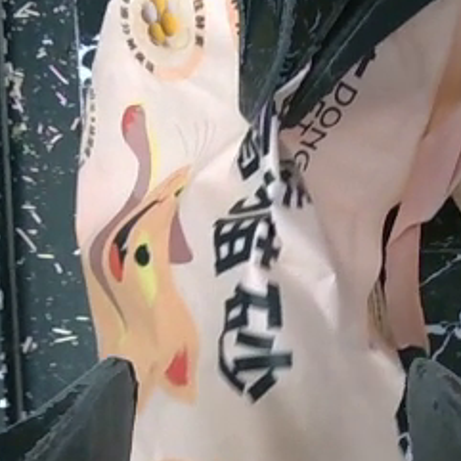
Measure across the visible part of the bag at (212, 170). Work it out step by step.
True size: about 13.0 cm
Opposite edges: (85, 124), (417, 246)
Size in the image = sqrt((417 - 85)^2 + (246 - 124)^2) = 354 px
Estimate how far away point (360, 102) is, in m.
0.231
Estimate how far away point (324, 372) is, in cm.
17.4
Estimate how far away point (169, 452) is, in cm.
20.4
